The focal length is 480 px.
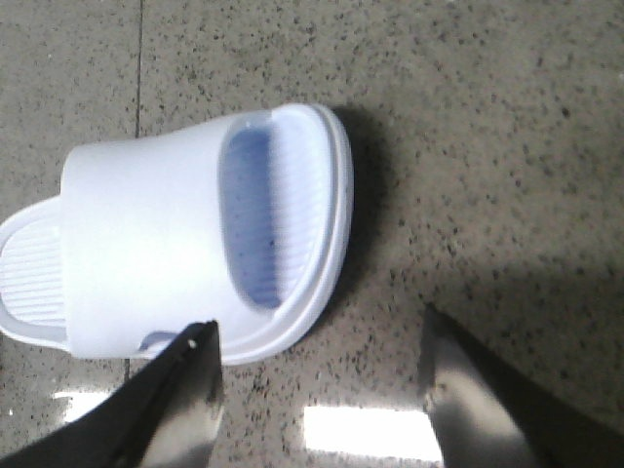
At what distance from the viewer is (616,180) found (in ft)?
0.52

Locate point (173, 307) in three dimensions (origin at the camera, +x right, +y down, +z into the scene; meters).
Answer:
(-0.054, 0.033, 0.190)

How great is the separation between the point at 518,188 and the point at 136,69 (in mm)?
233

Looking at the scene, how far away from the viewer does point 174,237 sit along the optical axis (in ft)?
0.61

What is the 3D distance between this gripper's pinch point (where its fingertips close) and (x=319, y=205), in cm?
7.3

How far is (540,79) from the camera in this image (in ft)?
0.58

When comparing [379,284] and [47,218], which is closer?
[379,284]

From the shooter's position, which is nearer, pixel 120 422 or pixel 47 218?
pixel 120 422

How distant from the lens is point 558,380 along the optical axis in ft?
0.51

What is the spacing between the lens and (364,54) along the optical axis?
21.6 centimetres

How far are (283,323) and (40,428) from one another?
18.6 cm

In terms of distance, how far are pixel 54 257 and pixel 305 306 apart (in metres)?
0.15

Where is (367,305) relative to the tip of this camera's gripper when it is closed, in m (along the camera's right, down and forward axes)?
(0.020, 0.001, 0.076)

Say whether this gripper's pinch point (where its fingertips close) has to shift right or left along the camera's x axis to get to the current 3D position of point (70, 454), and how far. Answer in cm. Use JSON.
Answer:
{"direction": "left", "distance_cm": 3.5}

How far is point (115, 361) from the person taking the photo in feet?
0.84

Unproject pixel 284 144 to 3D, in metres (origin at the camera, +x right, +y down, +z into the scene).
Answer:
(-0.010, -0.032, 0.198)

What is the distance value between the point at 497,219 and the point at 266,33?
0.15m

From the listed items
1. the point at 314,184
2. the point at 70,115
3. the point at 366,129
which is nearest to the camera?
the point at 314,184

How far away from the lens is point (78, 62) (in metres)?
0.33

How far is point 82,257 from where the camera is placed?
197 millimetres

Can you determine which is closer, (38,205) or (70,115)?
(38,205)

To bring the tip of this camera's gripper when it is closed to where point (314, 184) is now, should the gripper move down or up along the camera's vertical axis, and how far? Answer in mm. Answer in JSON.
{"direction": "up", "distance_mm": 46}

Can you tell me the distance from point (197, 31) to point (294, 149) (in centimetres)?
12.8

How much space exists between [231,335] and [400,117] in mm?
114

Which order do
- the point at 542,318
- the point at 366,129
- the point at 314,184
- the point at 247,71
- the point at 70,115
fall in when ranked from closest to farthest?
the point at 542,318 < the point at 314,184 < the point at 366,129 < the point at 247,71 < the point at 70,115

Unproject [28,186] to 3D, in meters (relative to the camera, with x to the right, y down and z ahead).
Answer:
(-0.192, -0.025, 0.332)

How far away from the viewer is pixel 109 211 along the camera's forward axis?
0.641 feet
